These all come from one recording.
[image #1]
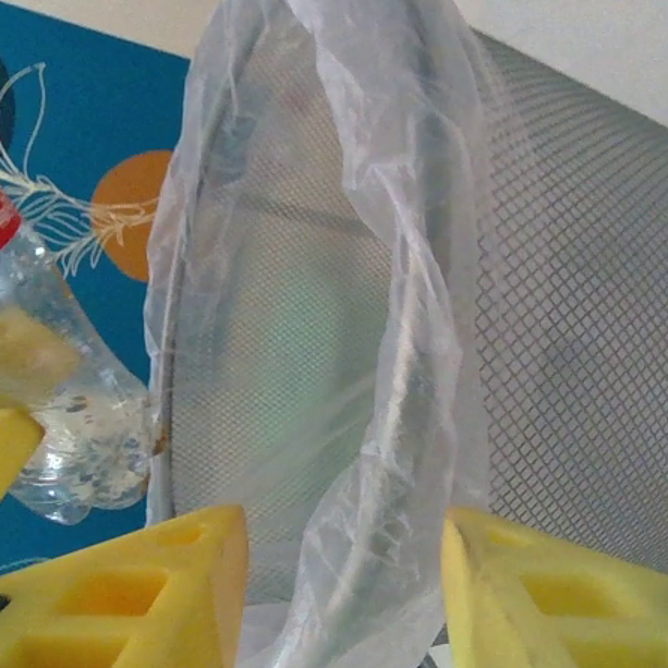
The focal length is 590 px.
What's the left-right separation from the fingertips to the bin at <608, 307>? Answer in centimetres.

right 8.4 centimeters

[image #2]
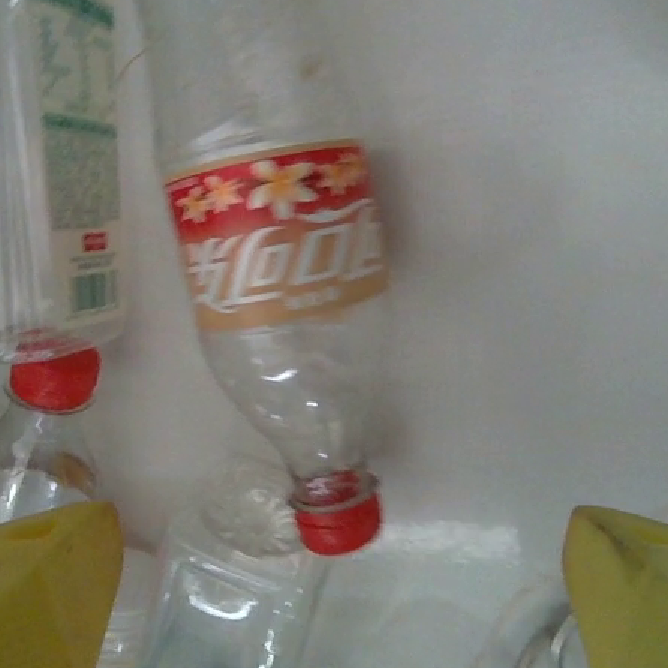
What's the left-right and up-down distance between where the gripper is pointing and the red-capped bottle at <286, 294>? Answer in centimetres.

left 1.5 centimeters, then up 0.8 centimeters

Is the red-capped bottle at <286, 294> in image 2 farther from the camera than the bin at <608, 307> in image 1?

no

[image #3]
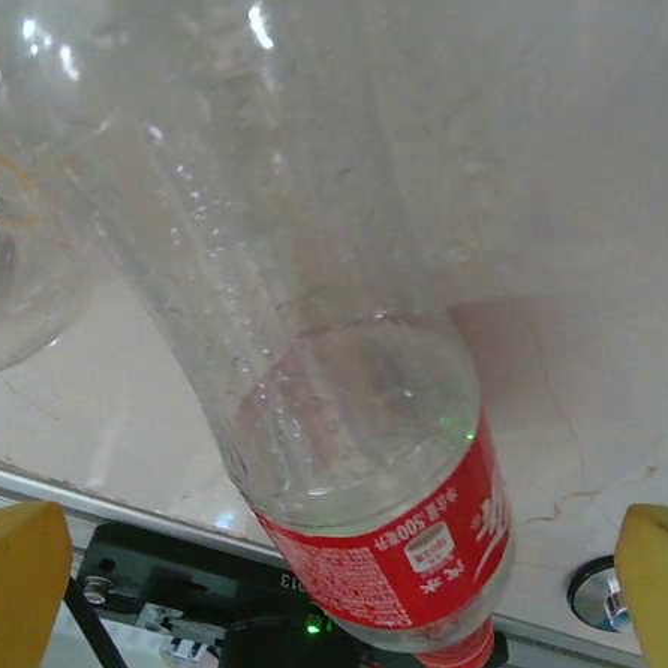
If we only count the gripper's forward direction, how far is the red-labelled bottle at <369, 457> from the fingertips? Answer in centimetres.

about 2.2 centimeters

